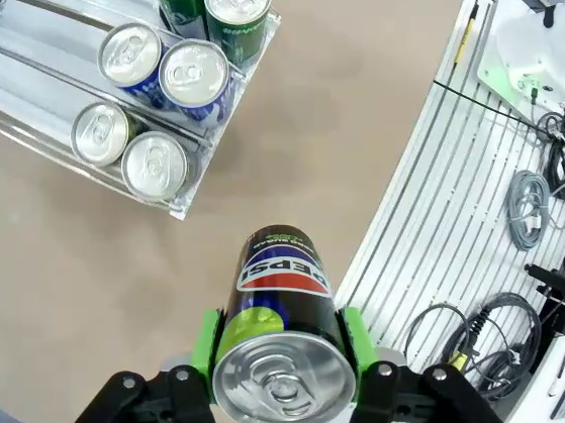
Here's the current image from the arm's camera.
range to the black Pepsi can:
0.137 m
